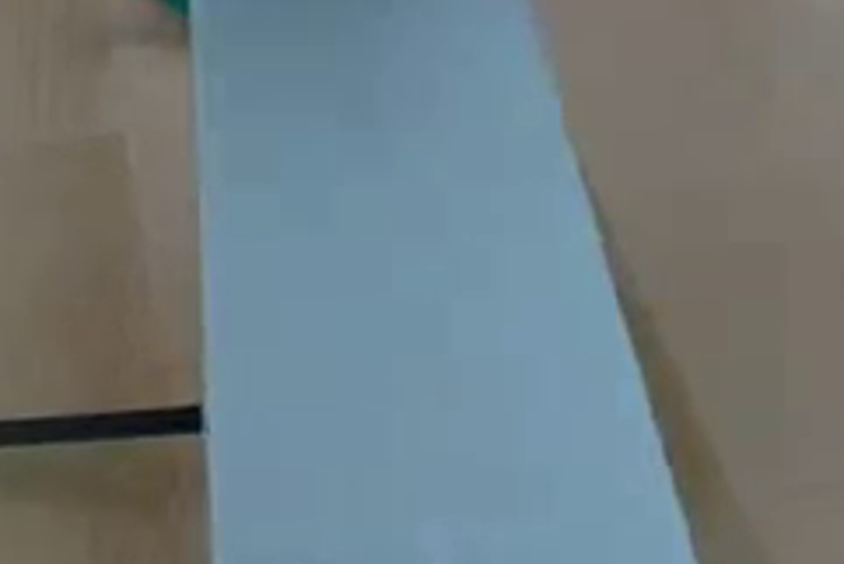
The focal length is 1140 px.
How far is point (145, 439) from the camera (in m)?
0.165
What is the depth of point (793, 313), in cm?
18.1
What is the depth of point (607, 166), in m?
0.197
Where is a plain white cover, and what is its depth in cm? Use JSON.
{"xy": [432, 422], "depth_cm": 12.3}
